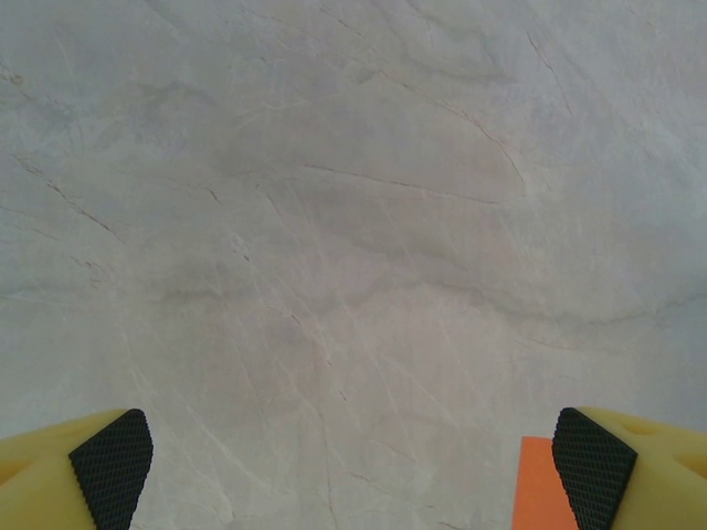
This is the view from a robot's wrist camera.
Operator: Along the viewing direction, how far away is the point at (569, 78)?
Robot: 24.2 cm
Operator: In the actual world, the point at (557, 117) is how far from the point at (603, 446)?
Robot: 20.9 cm
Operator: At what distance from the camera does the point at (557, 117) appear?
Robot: 23.7 cm
